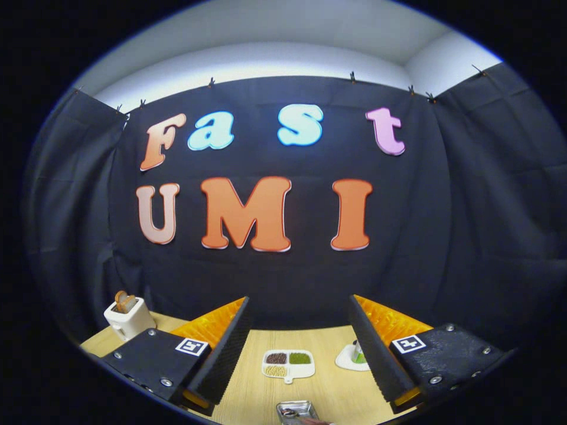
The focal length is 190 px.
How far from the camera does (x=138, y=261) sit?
781mm

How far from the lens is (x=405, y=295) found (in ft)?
2.243

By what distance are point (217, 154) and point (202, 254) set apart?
1.539 feet

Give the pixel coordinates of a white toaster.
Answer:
(129,317)

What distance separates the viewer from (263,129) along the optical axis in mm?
730

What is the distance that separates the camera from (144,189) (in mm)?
760

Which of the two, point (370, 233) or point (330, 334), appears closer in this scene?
point (330, 334)

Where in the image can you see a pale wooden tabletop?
(248, 390)

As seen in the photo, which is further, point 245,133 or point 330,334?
point 245,133

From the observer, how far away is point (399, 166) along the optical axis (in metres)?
0.709

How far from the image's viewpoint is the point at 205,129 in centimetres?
74.6

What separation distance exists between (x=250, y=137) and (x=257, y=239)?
46.8cm

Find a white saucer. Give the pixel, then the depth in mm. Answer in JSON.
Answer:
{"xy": [347, 359], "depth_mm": 396}

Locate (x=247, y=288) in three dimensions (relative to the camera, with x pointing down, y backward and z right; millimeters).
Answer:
(349, -721, -153)

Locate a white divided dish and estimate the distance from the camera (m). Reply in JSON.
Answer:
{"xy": [289, 364], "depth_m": 0.394}

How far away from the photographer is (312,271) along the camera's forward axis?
70.7cm

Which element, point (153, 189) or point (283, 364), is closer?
point (283, 364)

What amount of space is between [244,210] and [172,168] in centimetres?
42.1

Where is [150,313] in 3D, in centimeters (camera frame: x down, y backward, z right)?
(54.1, -64.4, -66.5)

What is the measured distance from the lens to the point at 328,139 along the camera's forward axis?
0.719 meters

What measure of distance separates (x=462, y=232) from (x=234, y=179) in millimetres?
1064
